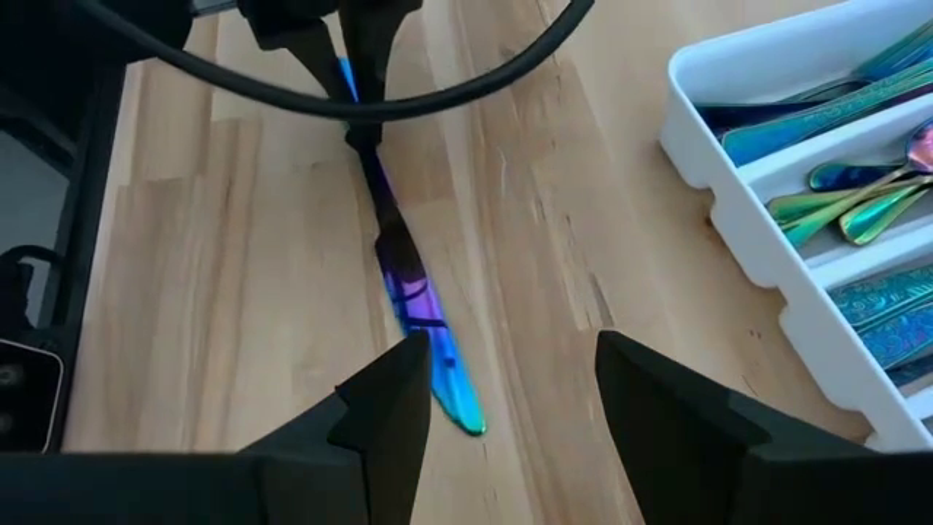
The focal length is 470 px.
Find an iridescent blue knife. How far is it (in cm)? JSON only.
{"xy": [413, 293], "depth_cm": 22.7}
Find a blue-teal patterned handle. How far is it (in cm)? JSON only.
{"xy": [750, 143], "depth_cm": 23.8}
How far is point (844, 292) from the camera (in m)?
0.21
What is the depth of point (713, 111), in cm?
24.9
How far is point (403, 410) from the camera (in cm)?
7.6
